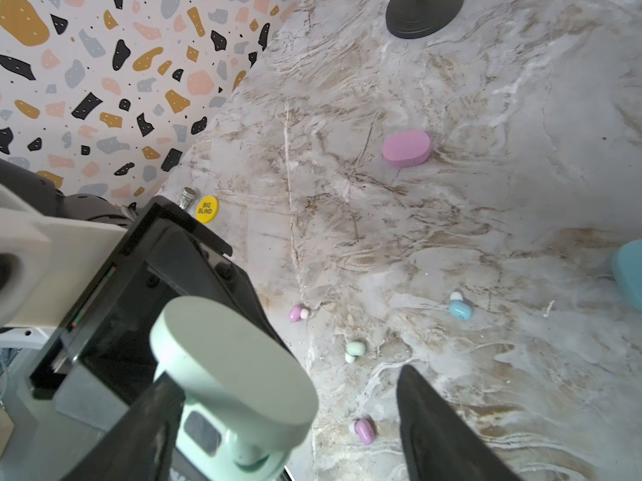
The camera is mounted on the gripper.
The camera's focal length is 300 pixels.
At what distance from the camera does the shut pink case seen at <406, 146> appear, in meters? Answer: 0.390
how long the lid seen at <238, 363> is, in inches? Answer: 2.1
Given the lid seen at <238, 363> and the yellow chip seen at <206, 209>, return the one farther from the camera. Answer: yellow chip
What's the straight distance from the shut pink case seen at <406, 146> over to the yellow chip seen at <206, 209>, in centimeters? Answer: 35.3
